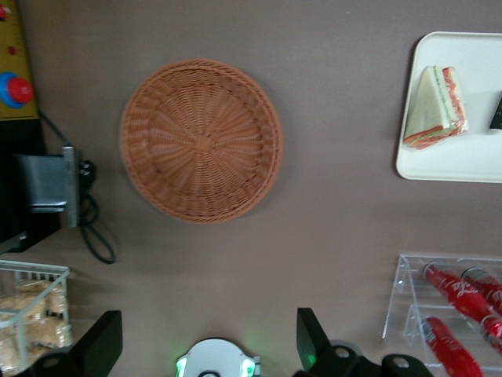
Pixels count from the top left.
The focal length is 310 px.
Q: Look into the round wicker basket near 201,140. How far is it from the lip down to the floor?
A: 44 millimetres
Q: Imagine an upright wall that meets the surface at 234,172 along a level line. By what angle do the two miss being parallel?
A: 85 deg
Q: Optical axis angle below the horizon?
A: 75 deg
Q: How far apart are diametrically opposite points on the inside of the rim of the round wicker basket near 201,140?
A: 274 millimetres
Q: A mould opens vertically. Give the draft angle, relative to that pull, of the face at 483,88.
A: 89 deg
